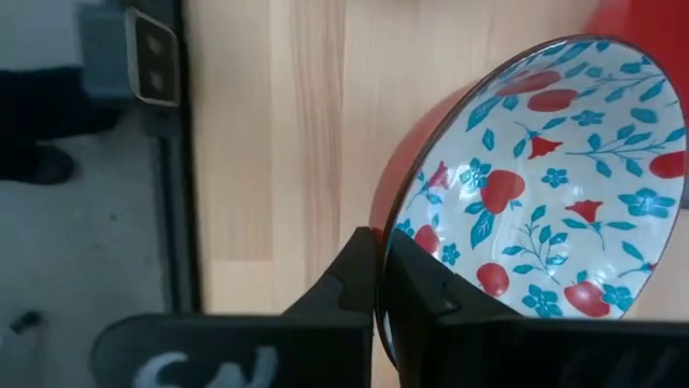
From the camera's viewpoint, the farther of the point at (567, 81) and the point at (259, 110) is the point at (259, 110).
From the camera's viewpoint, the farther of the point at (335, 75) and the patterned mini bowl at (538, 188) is the point at (335, 75).
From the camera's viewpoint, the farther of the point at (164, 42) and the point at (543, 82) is the point at (164, 42).
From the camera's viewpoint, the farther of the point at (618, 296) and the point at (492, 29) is the point at (492, 29).
